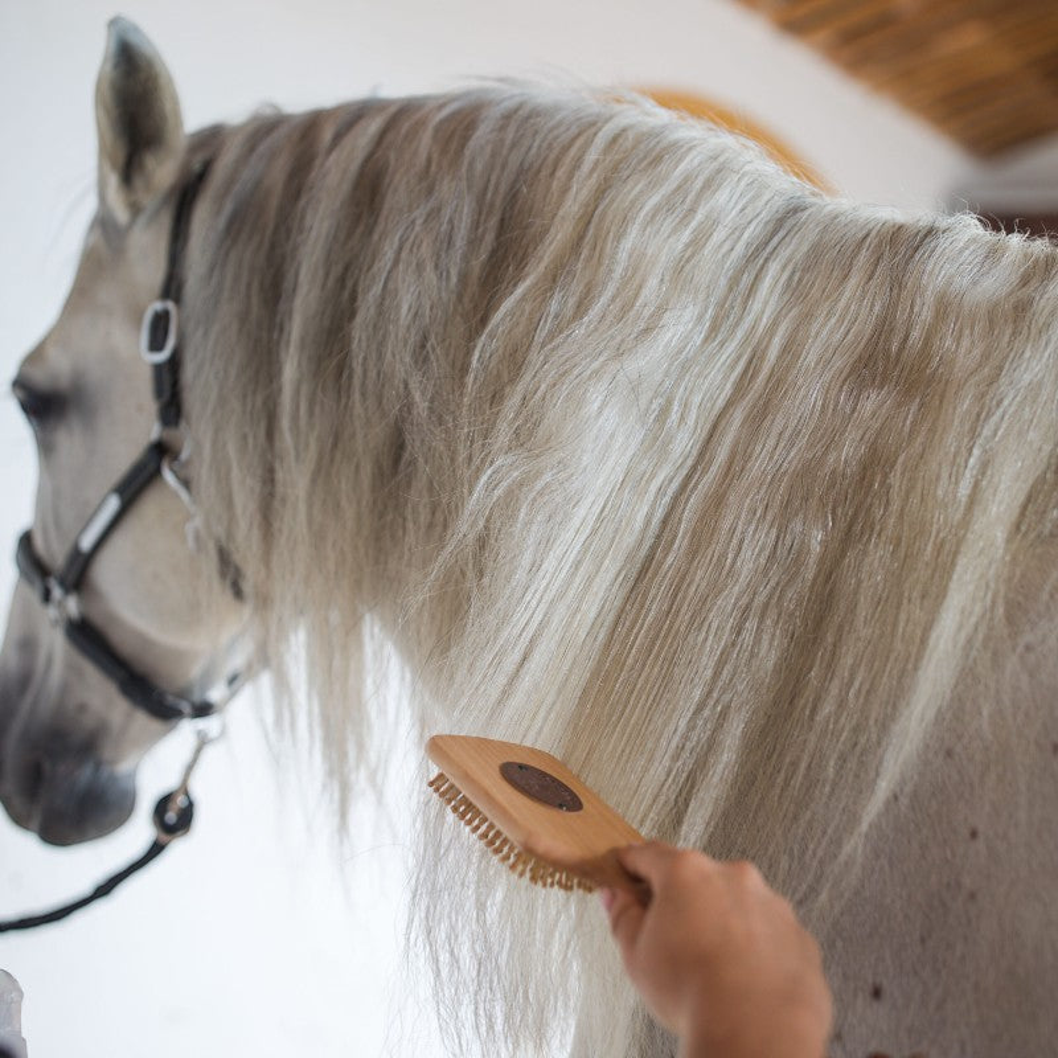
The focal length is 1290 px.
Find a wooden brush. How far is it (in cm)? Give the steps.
Pixel: (534, 812)
Edge pixels: (429, 743), (648, 897)
Size in the image = sqrt((648 - 429)**2 + (897 - 743)**2) = 268 px
True size ~ 13.9 cm
Depth = focal length * true size / size in the image = 1290 * 13.9 / 268 = 66.9 cm
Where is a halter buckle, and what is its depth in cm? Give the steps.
Pixel: (159, 331)
Edge pixels: (154, 364), (164, 298)
Size in the image = sqrt((164 - 154)**2 + (364 - 298)**2) = 67 px
True size ~ 5.0 cm
Depth = focal length * true size / size in the image = 1290 * 5.0 / 67 = 96.3 cm
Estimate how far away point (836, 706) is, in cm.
71.8
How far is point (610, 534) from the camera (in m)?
0.80
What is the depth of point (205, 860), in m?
1.40
